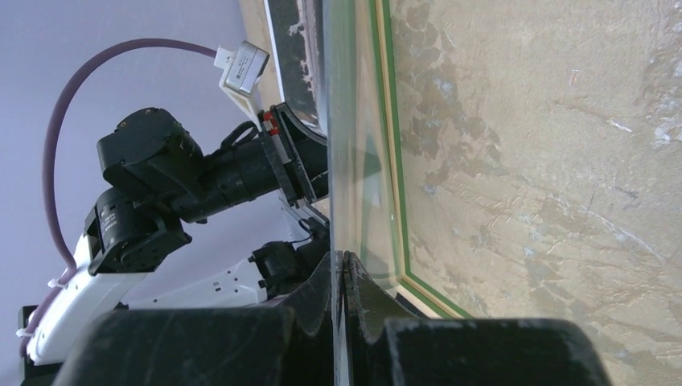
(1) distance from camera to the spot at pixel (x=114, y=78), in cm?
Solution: 64.5cm
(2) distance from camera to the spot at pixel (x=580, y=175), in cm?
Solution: 21.1cm
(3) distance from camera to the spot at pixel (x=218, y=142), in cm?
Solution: 76.6cm
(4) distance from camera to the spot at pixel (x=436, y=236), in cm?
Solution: 35.9cm
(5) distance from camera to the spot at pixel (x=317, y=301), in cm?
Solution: 8.7cm
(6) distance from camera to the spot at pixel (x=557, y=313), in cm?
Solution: 25.7cm
